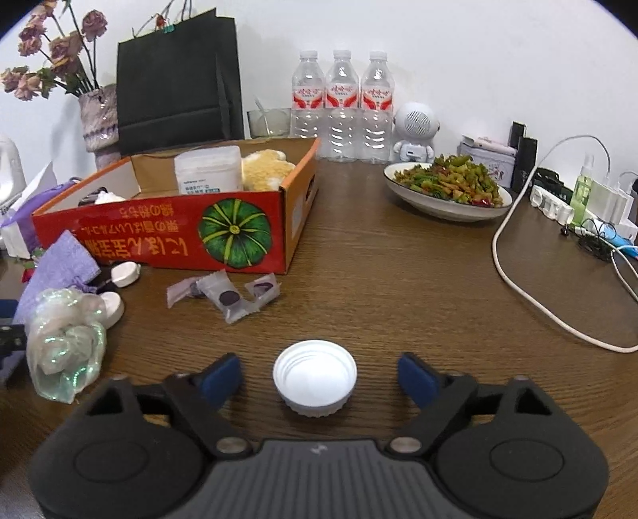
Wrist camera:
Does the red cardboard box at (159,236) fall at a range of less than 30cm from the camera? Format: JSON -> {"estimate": true}
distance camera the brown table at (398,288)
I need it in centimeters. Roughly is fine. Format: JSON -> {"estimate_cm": 22}
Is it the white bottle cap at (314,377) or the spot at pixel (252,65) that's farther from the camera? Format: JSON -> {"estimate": "spot at pixel (252,65)"}
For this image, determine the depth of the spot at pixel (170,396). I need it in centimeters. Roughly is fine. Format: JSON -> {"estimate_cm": 7}
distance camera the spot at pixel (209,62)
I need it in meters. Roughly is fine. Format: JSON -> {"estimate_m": 0.38}
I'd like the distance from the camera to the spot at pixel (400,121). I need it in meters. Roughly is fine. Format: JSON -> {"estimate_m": 0.46}
